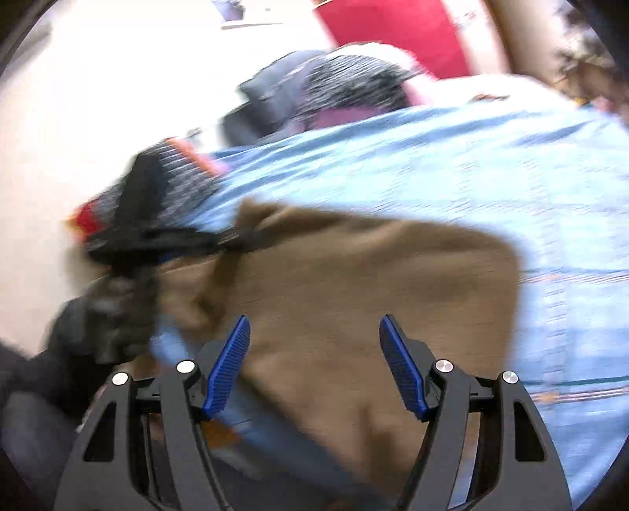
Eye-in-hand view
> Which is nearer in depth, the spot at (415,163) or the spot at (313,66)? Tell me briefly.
It looks like the spot at (415,163) is nearer.
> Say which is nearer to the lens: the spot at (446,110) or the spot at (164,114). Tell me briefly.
Going with the spot at (446,110).
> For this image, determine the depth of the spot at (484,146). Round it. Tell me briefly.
The camera is 14 inches from the spot at (484,146).
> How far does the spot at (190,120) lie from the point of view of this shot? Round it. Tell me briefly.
Roughly 45 inches from the viewpoint.
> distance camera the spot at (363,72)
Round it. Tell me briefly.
That's 35 inches.
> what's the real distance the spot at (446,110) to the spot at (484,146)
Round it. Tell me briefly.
They're about 9 inches apart.
